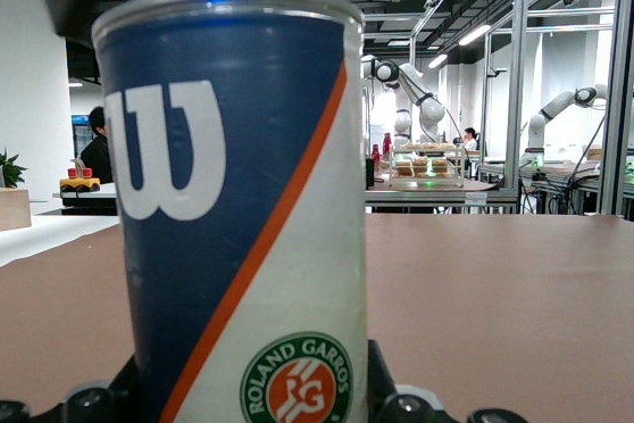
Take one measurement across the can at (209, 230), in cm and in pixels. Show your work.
Actual size ~ 5.9 cm
Opposite edges: (123, 232), (364, 228)
Apparent size = sqrt((364 - 123)**2 + (232 - 228)**2) = 241 px
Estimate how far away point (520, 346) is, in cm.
39.4
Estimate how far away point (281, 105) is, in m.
0.09
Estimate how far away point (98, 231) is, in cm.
96.9
